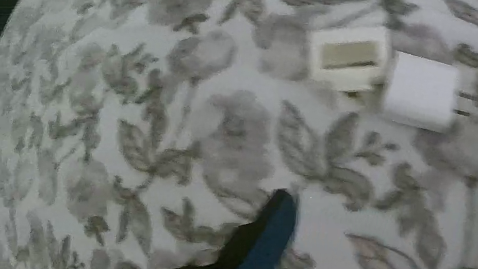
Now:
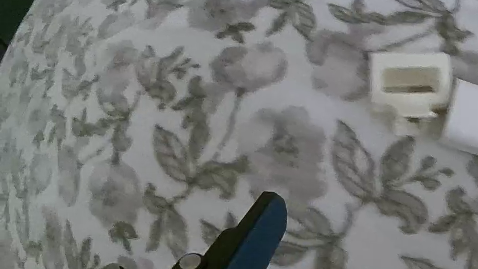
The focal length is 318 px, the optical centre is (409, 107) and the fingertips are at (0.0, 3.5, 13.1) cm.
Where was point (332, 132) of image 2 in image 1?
[278, 113]
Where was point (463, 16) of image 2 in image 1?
out of view
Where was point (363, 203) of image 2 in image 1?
[308, 181]
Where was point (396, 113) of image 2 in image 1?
[334, 89]
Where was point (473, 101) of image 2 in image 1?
[412, 72]
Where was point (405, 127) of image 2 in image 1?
[346, 103]
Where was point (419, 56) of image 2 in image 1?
[358, 30]
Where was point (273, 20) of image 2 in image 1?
[224, 9]
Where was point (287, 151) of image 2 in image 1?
[237, 134]
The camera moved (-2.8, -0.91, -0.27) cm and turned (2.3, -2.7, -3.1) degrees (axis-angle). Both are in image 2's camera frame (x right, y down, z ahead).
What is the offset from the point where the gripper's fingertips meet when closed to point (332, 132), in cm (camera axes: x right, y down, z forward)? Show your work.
Match in image 1: (278, 113)
Lens distortion: too large to triangulate
Depth by eye ≈ 20.6 cm
Right of the camera = (x - centre x) * depth / focal length = (332 - 409) * 20.6 / 318 = -5.0 cm
Down from the camera = (y - centre y) * depth / focal length = (132 - 107) * 20.6 / 318 = 1.6 cm
From the fingertips = (right, down, depth) - fingertips = (-5.0, 1.6, 20.6) - (0.0, 3.5, 13.1) = (-5.0, -1.9, 7.5) cm
Between the fingers? no
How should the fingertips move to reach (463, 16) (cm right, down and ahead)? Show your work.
Match in image 1: out of view, so can't triangulate
Depth by eye ≈ 25.2 cm
Right of the camera ≈ 4.5 cm
Down from the camera ≈ -7.6 cm
From the fingertips = (right, down, depth) - fingertips = (4.5, -7.6, 25.2) - (0.0, 3.5, 13.1) = (4.5, -11.1, 12.1) cm
Between the fingers? no
